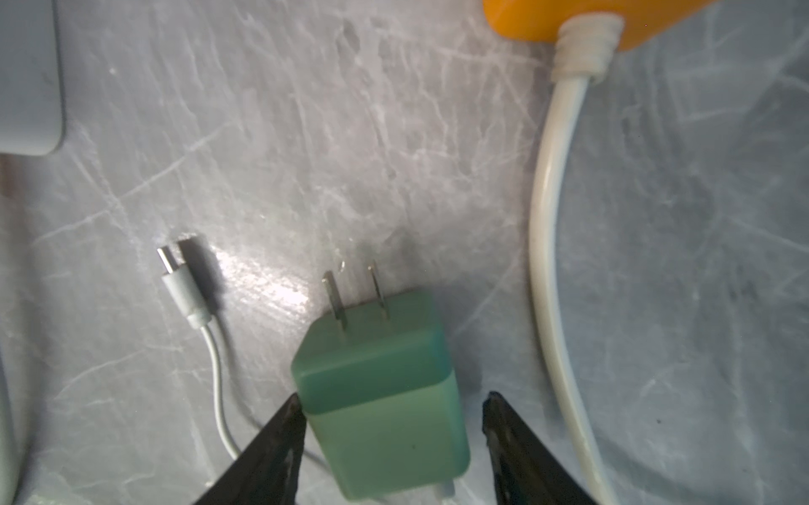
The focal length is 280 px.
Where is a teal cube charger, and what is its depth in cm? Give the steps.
Position in the image: (372, 365)
Edges: (302, 404), (452, 368)
Apparent span = √((452 - 302)² + (404 - 368)²) = 154 px
Actual span ≈ 4.1 cm
Depth = focal length × actual span / apparent span = 280 × 4.1 / 154 = 7.5 cm
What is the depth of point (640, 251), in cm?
9.3
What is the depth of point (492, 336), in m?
0.099
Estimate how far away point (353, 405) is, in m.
0.074
